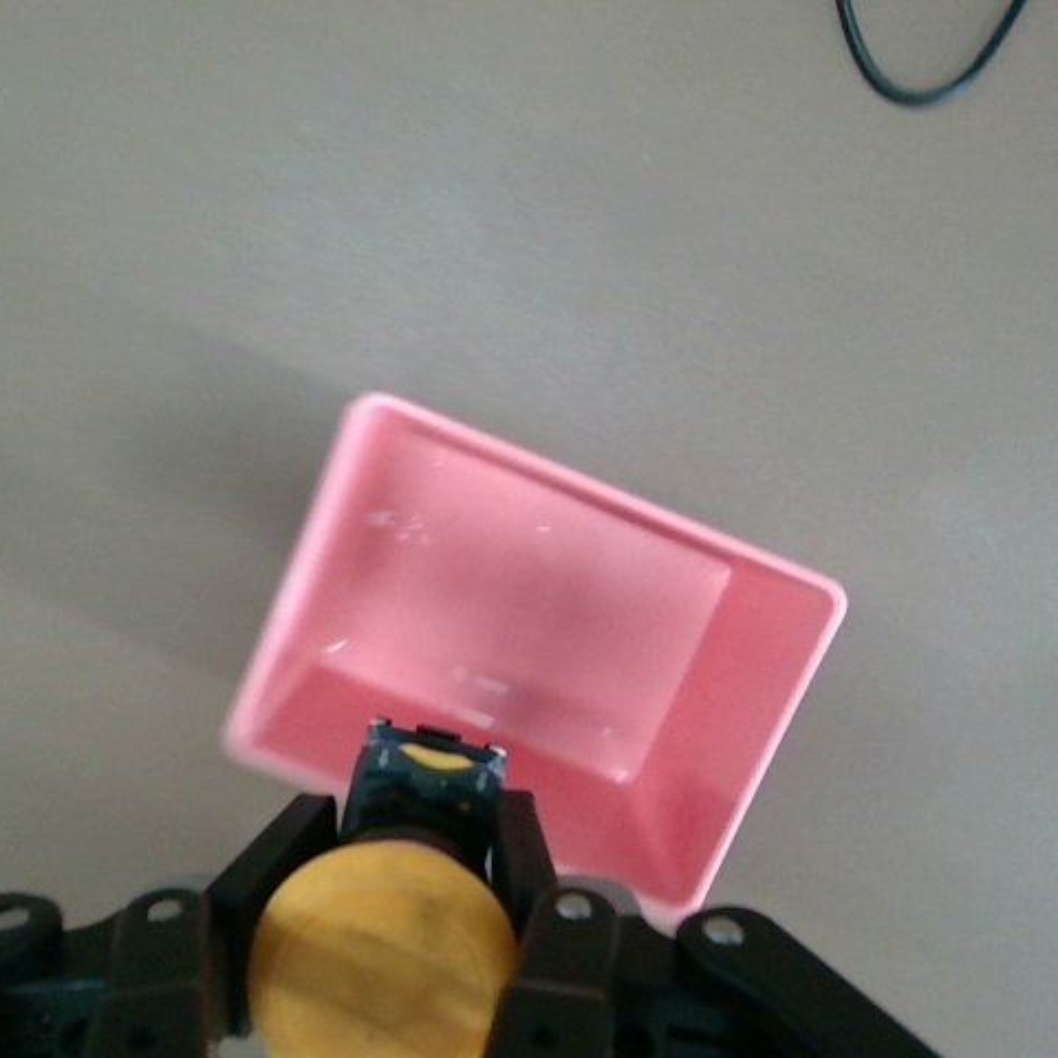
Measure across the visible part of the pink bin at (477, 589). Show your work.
True size ≈ 14.4 cm
Opposite edges: (289, 567), (768, 759)
Size in pixels = √((768 − 289)² + (759 − 567)²) = 516 px
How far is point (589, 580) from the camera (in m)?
0.300
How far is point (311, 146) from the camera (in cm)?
27.8
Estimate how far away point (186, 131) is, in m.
0.277
